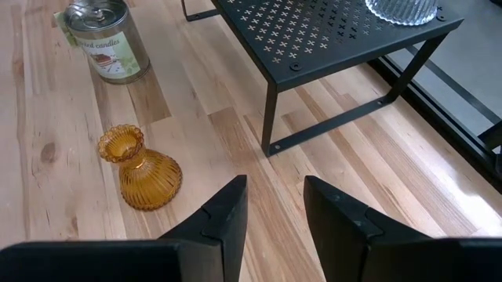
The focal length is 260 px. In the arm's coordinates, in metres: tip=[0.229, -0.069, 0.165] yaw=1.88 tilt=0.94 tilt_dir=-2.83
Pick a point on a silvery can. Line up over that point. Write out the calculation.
Silvery can: pixel (98, 19)
Spot straight below the gripper: (267, 256)
Error right in the image ≈ -0.205 m
Error up in the image ≈ 0.252 m
Image right, in the arm's axes = (cos(yaw), sin(yaw)) = (cos(1.88), sin(1.88)) = (-0.304, 0.953)
Image up, in the arm's axes = (-sin(yaw), cos(yaw)) = (-0.953, -0.304)
Move = error right × image right + error up × image up = -0.205 × (-0.304, 0.953) + 0.252 × (-0.953, -0.304) = (-0.178, -0.272) m
Goal = tip + move = (0.229, -0.069) + (-0.178, -0.272) = (0.051, -0.341) m
Length of the move = √((-0.178)² + (-0.272)²) = 0.325 m
Lined up to begin with (within 0.02 m)? 0.325 ≥ 0.02, so no
